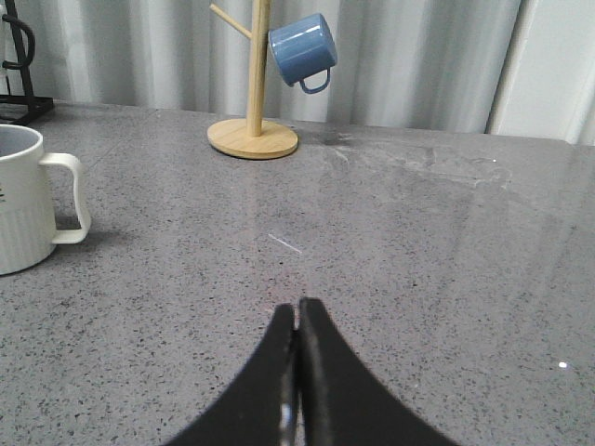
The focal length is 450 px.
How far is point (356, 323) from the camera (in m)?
0.325
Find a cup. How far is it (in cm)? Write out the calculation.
Pixel: (302, 45)
Edge pixels: (278, 67), (333, 46)
Size in pixels = √((333 − 278)² + (67 − 46)²) = 59 px
Actual size ≈ 7.3 cm
Distance from the camera = focal length × actual size ÷ size in pixels = 450 × 7.3 ÷ 59 = 55.7 cm
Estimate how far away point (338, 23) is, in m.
0.693
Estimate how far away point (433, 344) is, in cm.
31.3
